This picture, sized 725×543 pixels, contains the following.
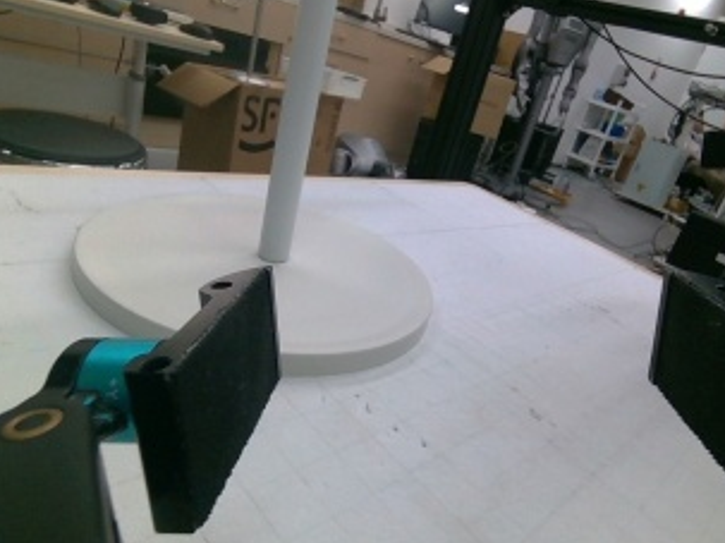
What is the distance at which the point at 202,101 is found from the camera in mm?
1666

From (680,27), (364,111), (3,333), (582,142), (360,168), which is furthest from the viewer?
(582,142)

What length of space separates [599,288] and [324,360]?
329mm

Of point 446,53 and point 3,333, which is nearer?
point 3,333

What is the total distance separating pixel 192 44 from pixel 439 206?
1.16 meters

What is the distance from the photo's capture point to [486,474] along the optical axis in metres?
0.22

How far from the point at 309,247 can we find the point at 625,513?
240 millimetres

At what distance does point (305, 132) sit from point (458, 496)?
0.20 metres

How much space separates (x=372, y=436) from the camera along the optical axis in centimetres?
22.3

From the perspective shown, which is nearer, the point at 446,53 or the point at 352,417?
the point at 352,417

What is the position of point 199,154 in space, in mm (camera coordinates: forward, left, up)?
(1847, 551, 402)

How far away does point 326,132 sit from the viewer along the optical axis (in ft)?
6.70

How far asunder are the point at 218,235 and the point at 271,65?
8.243ft

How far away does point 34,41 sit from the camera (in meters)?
2.00

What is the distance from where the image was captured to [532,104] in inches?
129.65

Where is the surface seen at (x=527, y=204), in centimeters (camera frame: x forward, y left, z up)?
(334.4, -109.2, 44.3)

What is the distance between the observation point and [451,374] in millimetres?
280

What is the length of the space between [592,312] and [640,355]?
0.06m

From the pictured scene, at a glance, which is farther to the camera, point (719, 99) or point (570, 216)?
point (719, 99)

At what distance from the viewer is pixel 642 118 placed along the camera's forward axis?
458.3cm

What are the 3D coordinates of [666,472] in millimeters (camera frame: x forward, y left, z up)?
(244, -152, -101)

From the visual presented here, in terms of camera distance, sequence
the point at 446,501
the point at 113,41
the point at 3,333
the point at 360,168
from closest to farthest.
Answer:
the point at 446,501 < the point at 3,333 < the point at 113,41 < the point at 360,168

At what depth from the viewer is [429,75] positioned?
10.274ft
